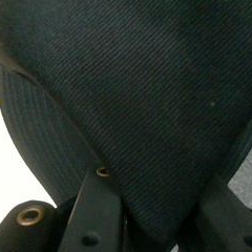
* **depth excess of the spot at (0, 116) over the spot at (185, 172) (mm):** 295
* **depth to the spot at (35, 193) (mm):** 336
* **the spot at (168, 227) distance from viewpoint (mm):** 68
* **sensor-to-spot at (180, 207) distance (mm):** 67
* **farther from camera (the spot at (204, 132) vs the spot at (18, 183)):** spot at (18, 183)
